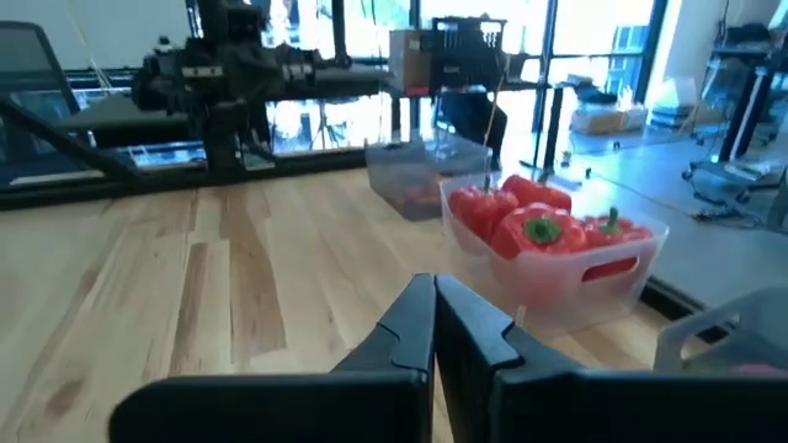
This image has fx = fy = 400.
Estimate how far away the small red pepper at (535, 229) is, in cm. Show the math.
Real span ≈ 7.1 cm
Edges: (495, 234), (581, 225)
Span in the image = √((581 − 495)² + (234 − 225)²) = 86 px
Depth = focal length × real span / span in the image = 400 × 7.1 / 86 = 33.0 cm
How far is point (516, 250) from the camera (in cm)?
32.6
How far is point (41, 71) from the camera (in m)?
1.843
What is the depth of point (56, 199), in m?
0.601
